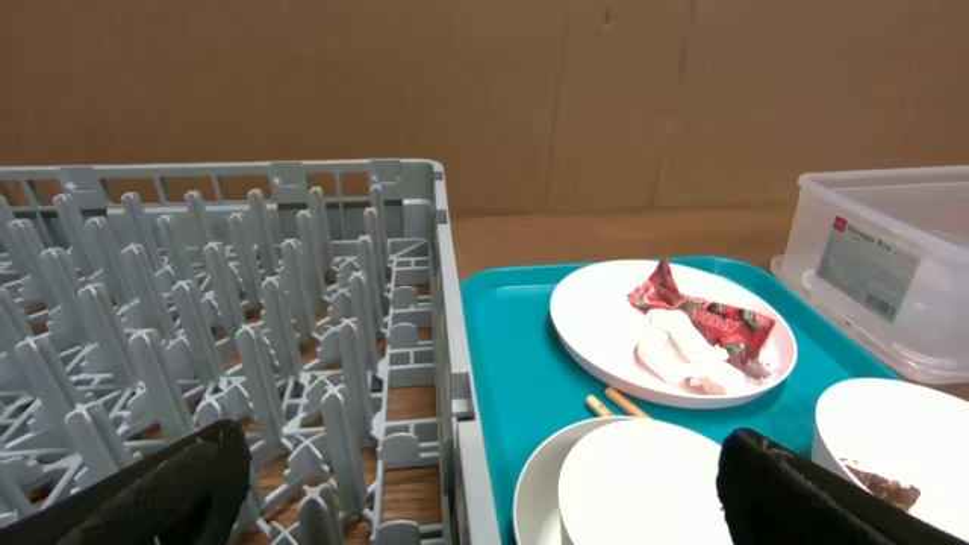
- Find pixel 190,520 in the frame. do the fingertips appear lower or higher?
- In the frame, the fingertips appear higher than pixel 190,520.
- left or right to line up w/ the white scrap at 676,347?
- Right, that's it.
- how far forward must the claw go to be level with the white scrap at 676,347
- 230 mm along the approach axis.
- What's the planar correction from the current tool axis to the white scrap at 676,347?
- Shift 140 mm right and 135 mm down.
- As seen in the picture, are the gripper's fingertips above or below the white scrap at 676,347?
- In the picture, the gripper's fingertips are below the white scrap at 676,347.
